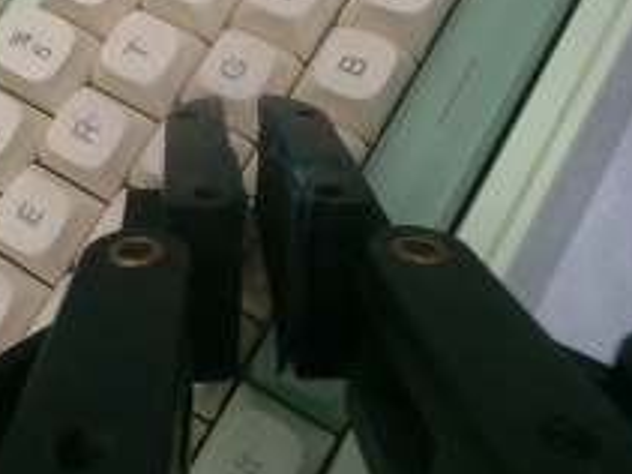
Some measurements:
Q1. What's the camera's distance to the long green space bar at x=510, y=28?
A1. 11.8 centimetres

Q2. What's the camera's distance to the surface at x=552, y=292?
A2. 13.3 centimetres

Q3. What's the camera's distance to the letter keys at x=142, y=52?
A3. 11.9 centimetres

